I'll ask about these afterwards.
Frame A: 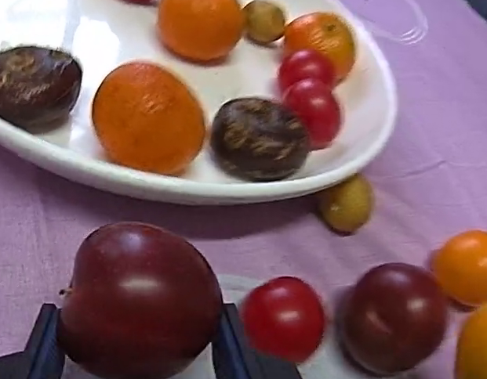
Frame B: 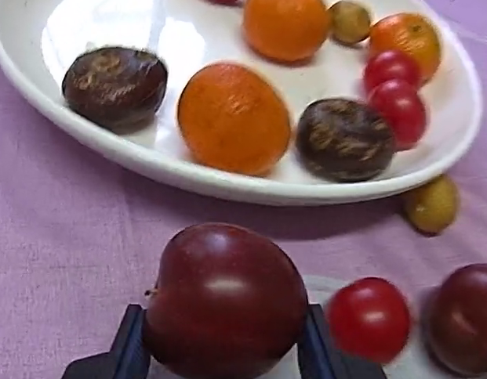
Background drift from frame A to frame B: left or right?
right
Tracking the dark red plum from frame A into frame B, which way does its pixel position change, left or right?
right
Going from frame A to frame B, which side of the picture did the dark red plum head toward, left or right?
right
